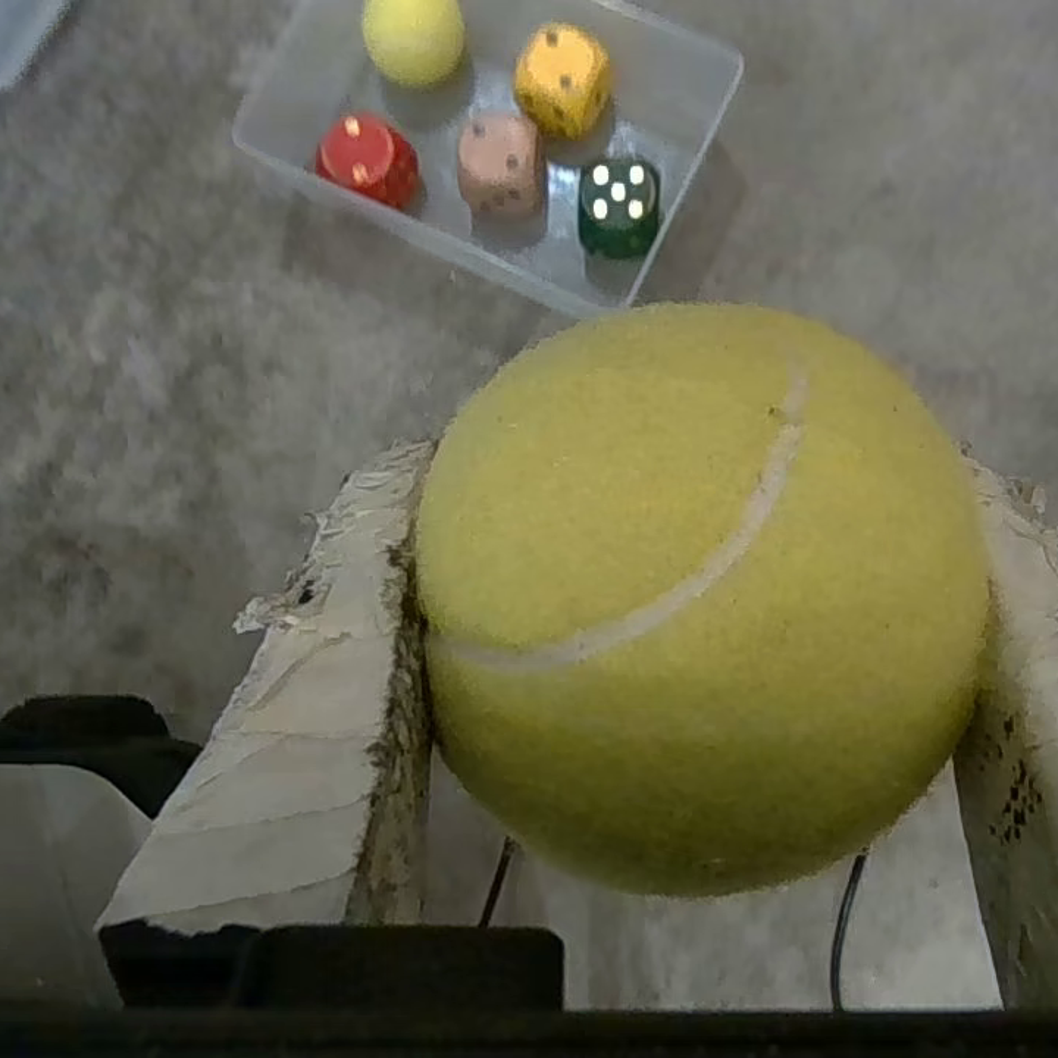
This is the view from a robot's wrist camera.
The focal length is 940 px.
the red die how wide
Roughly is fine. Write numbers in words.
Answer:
Six centimetres.
